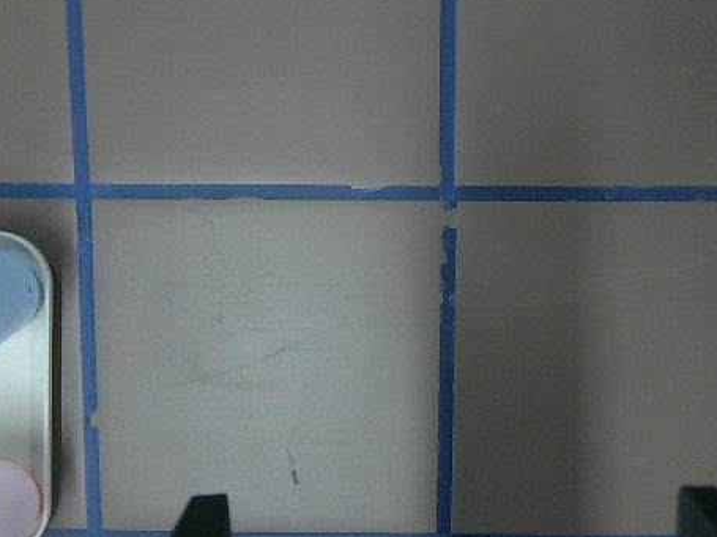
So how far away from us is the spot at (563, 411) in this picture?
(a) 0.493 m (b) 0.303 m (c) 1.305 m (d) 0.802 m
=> (a)
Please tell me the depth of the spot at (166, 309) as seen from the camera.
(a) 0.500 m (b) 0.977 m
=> (a)
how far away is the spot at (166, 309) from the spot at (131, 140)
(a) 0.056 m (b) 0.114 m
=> (b)
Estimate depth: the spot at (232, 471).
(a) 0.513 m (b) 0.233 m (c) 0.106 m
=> (a)
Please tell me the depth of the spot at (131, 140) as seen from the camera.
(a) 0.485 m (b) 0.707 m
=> (a)
